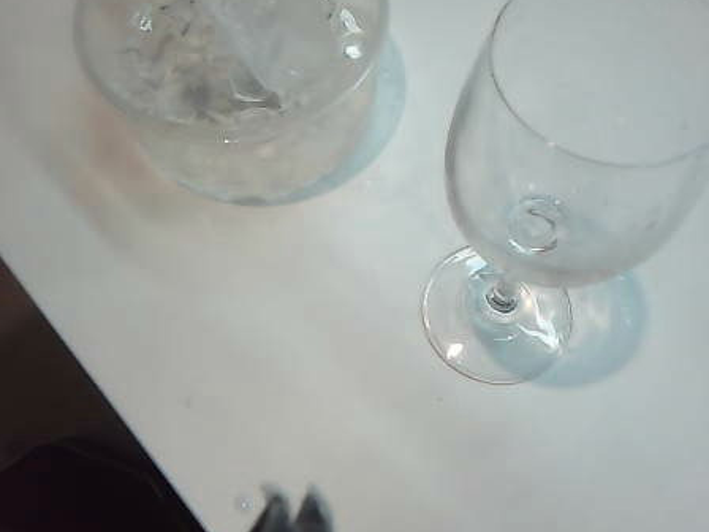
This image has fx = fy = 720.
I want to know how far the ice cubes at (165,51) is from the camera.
about 41 cm
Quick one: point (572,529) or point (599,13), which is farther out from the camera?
point (572,529)
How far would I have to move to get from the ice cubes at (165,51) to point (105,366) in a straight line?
about 18 cm
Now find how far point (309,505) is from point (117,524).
about 15 cm
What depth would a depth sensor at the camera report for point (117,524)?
about 43 cm
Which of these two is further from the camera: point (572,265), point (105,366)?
point (105,366)
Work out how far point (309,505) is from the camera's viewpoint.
about 34 cm
